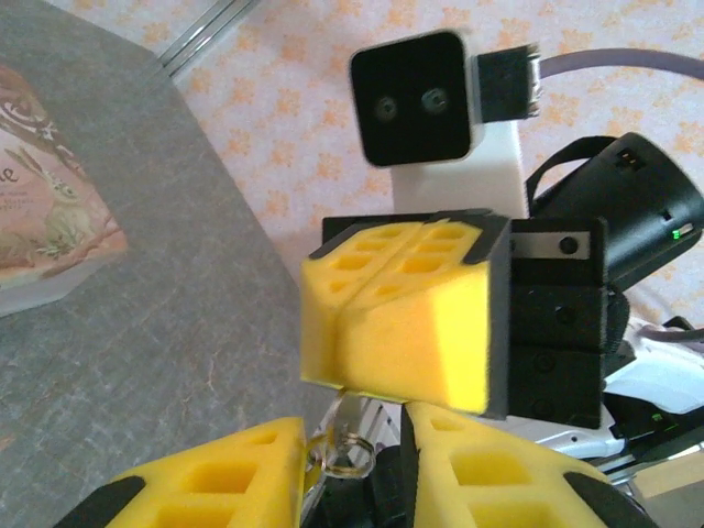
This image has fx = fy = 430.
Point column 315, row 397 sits 64.2 cm from the camera.
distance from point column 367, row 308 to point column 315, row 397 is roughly 58.9 cm
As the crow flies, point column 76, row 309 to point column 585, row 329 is 40.3 cm.
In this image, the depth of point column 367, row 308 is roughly 8.6 cm.
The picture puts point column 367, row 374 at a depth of 8.6 cm.
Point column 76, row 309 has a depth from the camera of 38.3 cm.
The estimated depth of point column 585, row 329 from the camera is 13.5 cm.
